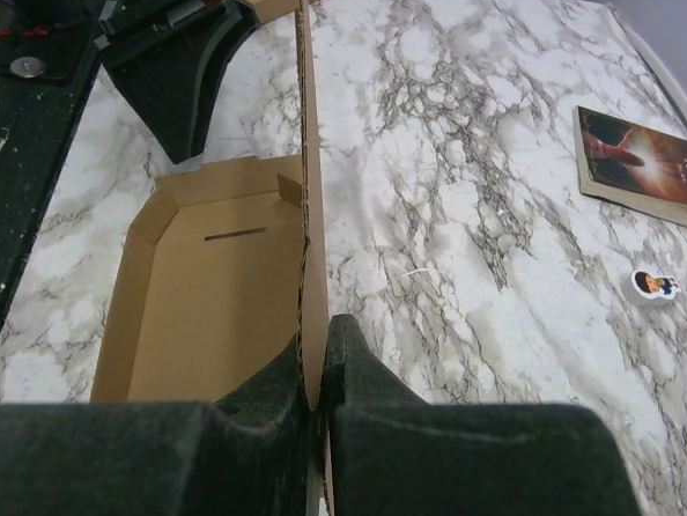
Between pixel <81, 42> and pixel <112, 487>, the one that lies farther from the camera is pixel <81, 42>.
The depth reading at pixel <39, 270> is 33.5 cm.
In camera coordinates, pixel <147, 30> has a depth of 30.7 cm.
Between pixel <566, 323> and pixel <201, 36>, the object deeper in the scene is pixel <566, 323>.
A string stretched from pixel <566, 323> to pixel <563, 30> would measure 50.1 cm.
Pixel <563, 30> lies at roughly 66.8 cm from the camera.
